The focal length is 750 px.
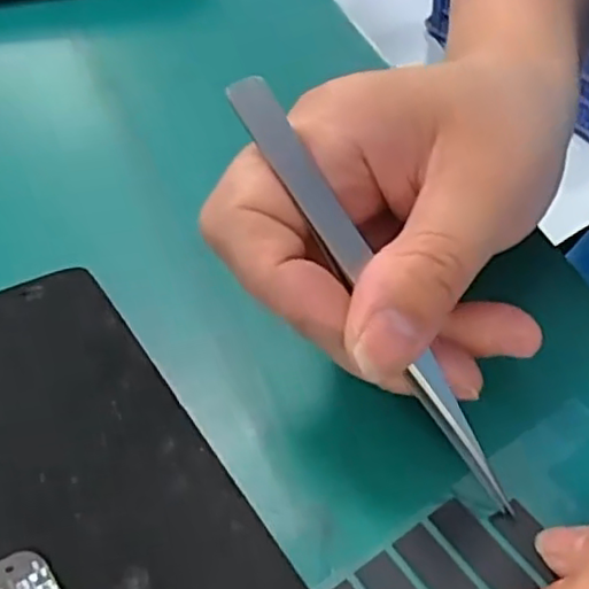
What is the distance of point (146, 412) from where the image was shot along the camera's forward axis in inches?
8.11

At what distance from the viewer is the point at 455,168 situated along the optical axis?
17.9 centimetres

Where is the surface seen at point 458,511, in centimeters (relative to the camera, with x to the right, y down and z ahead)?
(4.4, 5.7, 19.2)

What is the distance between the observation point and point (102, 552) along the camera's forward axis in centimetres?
17.7

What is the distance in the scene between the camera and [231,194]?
0.177m

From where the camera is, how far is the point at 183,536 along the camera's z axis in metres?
0.180

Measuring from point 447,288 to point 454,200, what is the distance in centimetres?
2.2

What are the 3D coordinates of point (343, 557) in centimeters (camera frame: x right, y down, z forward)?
(1.3, 6.6, 18.5)

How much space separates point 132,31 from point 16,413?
23.3 centimetres

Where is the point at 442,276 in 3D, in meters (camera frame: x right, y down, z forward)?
(0.034, -0.004, 0.169)

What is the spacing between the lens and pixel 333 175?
183mm

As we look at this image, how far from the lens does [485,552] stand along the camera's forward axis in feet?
0.603

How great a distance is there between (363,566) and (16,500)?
0.086m

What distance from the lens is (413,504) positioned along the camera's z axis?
194mm

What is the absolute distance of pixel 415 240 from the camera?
0.173m

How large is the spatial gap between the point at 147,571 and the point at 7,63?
0.898ft
